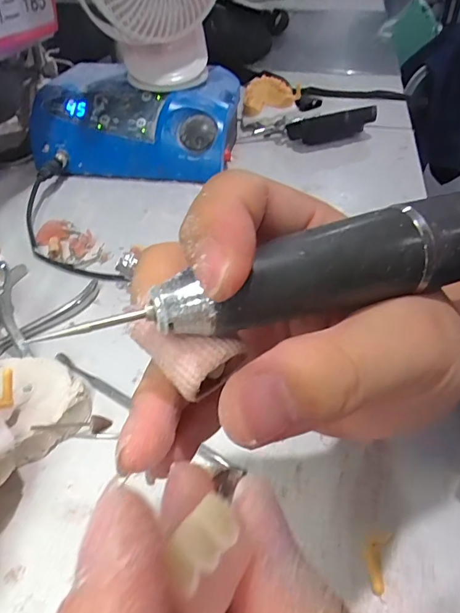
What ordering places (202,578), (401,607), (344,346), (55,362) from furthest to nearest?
(55,362) > (401,607) > (344,346) > (202,578)

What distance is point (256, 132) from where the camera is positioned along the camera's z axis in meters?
0.603

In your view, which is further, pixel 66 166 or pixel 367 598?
pixel 66 166

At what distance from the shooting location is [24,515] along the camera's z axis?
23.0 centimetres

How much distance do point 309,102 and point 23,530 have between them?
0.696 meters

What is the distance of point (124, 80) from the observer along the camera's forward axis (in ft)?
1.759

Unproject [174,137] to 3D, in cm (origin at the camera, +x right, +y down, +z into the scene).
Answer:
(-6.2, -19.0, 49.3)

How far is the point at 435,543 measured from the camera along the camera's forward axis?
0.702 feet

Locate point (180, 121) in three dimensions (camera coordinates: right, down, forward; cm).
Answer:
(-5.6, -20.8, 49.5)

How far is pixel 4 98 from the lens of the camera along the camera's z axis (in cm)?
66.9

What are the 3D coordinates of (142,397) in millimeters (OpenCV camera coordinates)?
(-24, 25, 119)

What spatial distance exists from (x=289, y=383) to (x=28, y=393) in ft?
0.752

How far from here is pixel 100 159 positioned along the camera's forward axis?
20.14 inches

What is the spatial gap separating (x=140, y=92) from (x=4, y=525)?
45.9 centimetres

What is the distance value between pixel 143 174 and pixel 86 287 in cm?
20.3

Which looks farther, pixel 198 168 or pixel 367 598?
pixel 198 168

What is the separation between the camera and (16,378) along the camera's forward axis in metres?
0.282

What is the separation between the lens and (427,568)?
0.206 metres

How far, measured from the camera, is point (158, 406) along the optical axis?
116 mm

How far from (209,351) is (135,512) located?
0.178 feet

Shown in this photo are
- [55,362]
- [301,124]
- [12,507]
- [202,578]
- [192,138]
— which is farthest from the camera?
[301,124]

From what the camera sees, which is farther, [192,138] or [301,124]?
[301,124]

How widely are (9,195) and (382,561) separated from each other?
0.522 m
